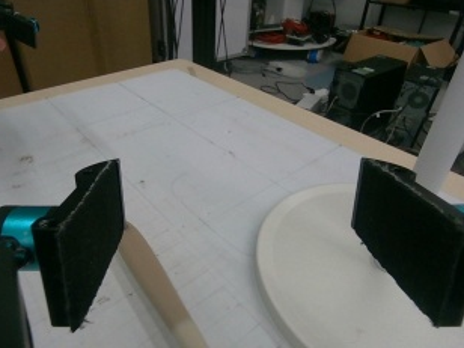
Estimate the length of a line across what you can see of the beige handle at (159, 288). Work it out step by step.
Physical span ~ 1.9 cm
Edges: (148, 296), (171, 281)
Span in pixels = sqrt((171 - 148)**2 + (296 - 281)**2) = 27 px
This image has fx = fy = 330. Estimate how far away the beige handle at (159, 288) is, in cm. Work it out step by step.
Depth = focal length * physical span / span in pixels = 330 * 1.9 / 27 = 23.2 cm
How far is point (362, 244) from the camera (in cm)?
27.4
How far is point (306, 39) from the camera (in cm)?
289.7
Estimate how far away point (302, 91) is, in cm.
237.4
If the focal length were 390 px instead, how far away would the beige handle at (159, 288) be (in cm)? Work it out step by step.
Depth = focal length * physical span / span in pixels = 390 * 1.9 / 27 = 27.4 cm
